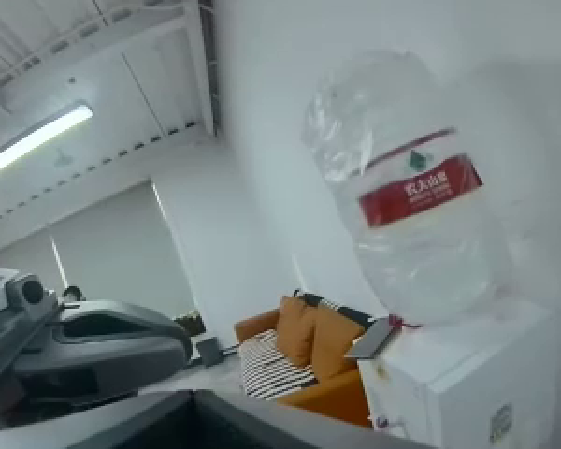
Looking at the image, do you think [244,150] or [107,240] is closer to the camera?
[244,150]

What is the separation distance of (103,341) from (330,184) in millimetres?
487

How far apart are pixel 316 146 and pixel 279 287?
113.19 inches

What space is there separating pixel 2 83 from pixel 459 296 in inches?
104.48

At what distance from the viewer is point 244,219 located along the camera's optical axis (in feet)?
11.123

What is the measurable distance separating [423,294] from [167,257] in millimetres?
3361

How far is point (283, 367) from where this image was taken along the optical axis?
5.490 feet

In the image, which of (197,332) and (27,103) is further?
(197,332)

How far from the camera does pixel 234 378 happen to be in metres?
2.619

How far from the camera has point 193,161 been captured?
3.453 m

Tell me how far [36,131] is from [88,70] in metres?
0.640

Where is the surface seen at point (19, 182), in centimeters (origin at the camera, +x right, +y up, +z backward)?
(-306.0, 58.8, -244.9)

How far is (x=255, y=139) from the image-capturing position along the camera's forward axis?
223.6cm

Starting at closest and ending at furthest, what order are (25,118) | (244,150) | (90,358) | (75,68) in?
(90,358) → (75,68) → (25,118) → (244,150)

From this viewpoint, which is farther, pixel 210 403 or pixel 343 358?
pixel 343 358

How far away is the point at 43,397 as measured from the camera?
4.20 inches

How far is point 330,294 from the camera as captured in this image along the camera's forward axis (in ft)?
6.058

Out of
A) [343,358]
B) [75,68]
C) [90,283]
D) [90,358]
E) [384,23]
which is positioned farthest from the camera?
[90,283]

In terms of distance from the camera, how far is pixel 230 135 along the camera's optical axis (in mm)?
3054

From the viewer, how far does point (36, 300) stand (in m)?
0.146

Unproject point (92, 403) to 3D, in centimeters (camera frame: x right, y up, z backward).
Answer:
(-10.7, -10.9, -12.5)

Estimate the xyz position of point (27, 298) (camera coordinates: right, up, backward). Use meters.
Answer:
(-0.173, -0.051, -0.140)

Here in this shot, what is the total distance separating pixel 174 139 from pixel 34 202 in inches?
87.96
